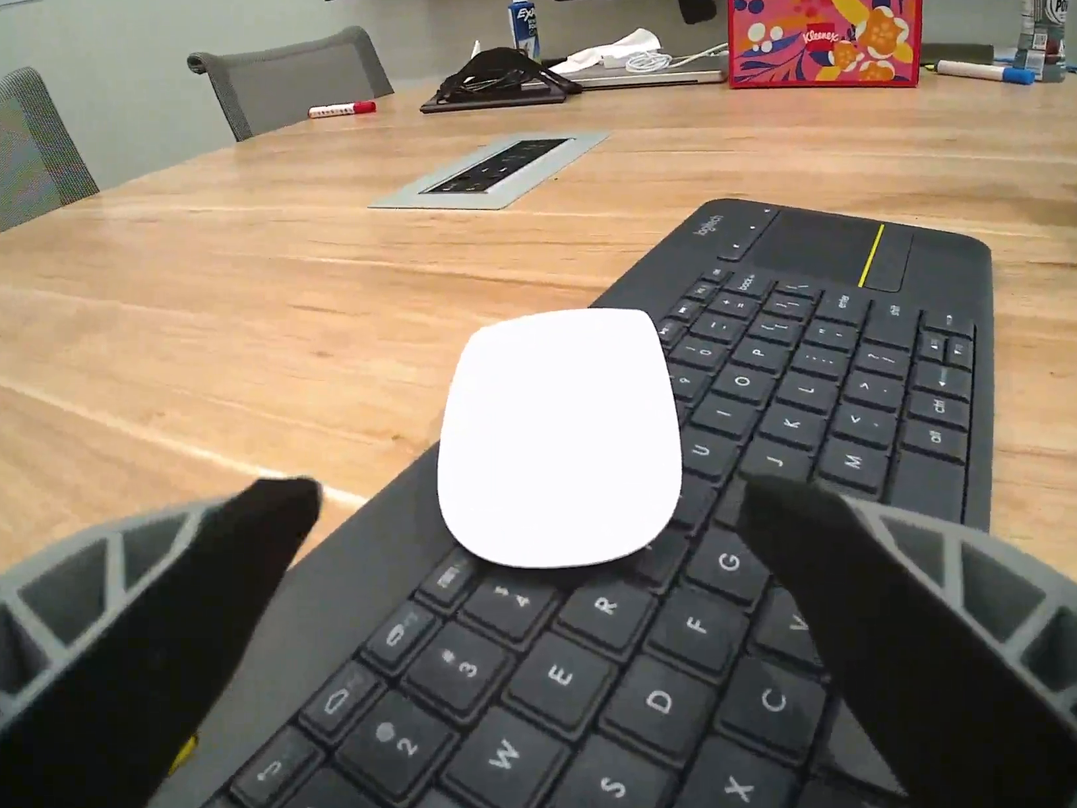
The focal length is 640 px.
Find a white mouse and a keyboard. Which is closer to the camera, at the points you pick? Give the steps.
White mouse: at (560, 436), depth ~ 16.7 cm
Keyboard: at (607, 768), depth ~ 9.9 cm
Compare the depths: 9.9 < 16.7
Answer: keyboard
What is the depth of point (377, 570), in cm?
14.0
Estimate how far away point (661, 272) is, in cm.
27.0
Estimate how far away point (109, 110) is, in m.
2.141
